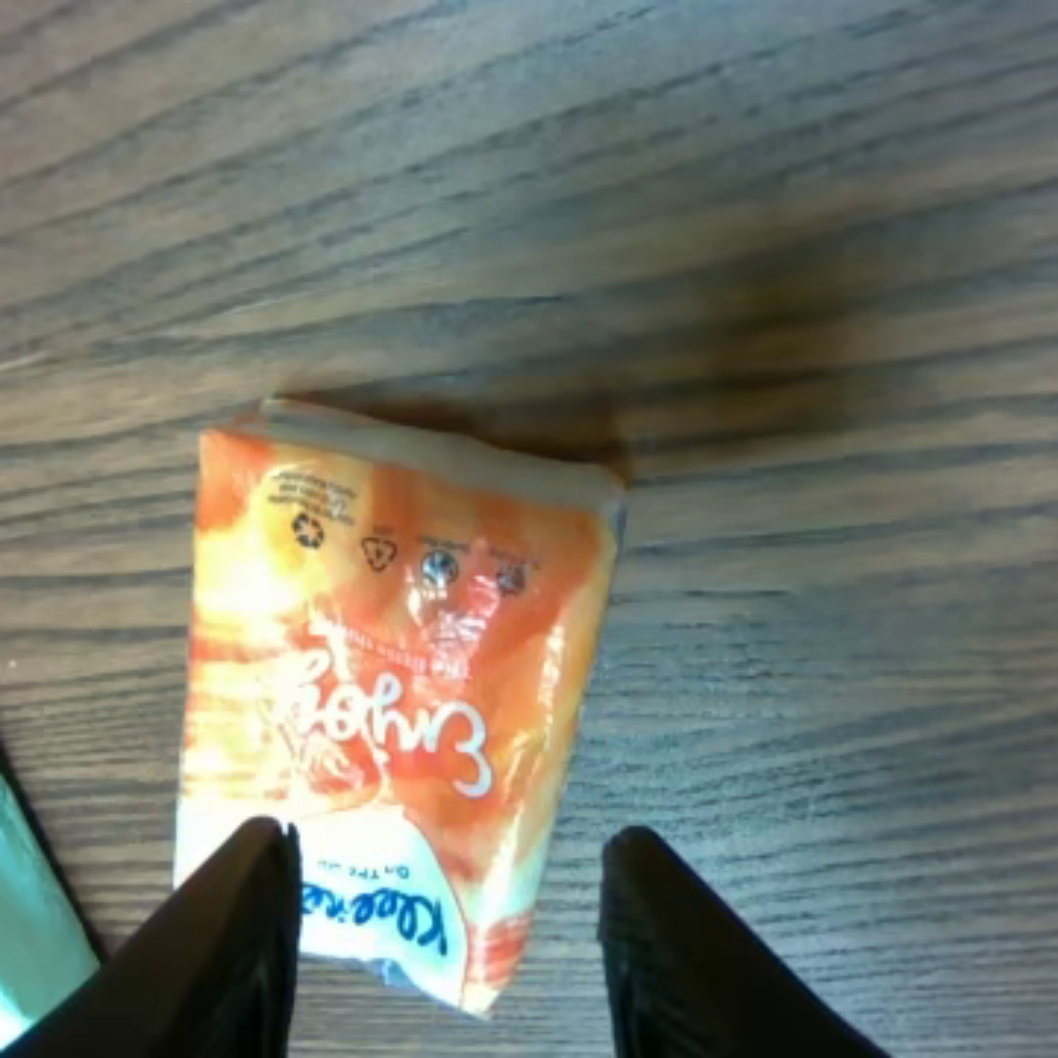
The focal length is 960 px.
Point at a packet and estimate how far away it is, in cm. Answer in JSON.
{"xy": [404, 548], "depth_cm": 11.2}
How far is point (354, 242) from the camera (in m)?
0.126
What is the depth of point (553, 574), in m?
0.110
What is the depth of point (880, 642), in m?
0.130
